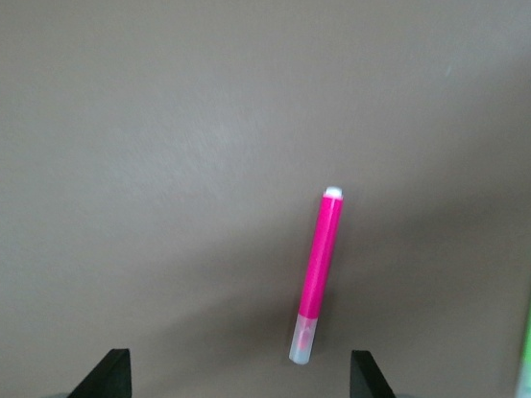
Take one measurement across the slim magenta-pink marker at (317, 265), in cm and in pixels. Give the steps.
Actual size: about 13.8 cm
Endpoints: (298, 364), (334, 187)
Size in pixels = sqrt((334 - 298)^2 + (364 - 187)^2) = 181 px
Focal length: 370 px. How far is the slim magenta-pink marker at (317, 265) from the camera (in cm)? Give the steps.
Distance = focal length * actual size / size in pixels = 370 * 13.8 / 181 = 28.2 cm
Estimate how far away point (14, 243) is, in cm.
26.9
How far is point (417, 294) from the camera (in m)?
0.288
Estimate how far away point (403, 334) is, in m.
0.290
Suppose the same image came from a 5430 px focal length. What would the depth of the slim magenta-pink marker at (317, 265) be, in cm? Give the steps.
Distance = focal length * actual size / size in pixels = 5430 * 13.8 / 181 = 414.0 cm
